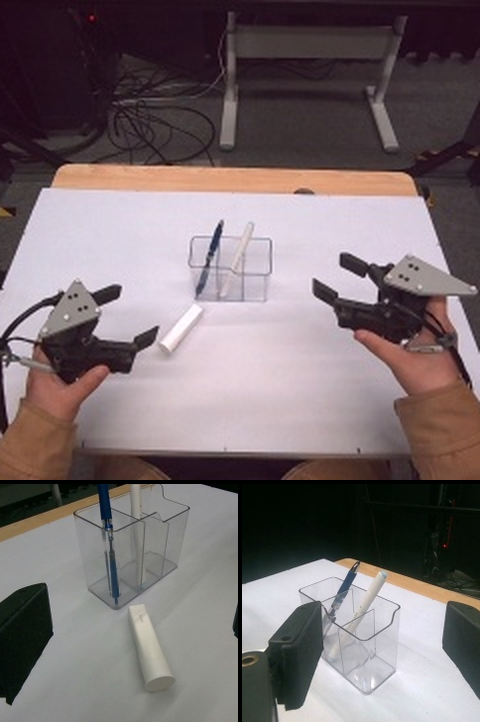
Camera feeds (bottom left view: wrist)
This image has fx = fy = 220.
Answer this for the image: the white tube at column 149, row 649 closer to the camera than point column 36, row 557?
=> yep
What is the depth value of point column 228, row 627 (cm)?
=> About 23.4 cm.
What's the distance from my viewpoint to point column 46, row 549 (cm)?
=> Around 36.1 cm.
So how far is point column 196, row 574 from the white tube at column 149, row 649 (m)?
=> Around 0.159 m.
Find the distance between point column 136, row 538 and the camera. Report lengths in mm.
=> Depth: 210 mm.
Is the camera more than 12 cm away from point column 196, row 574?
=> yep
